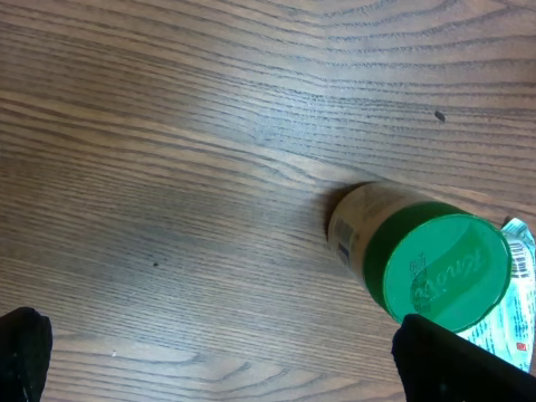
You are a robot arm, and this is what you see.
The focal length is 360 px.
1. Can you tell which is nearer the fingertips, the green-lid jar or the barcode near column 522, row 256?
the green-lid jar
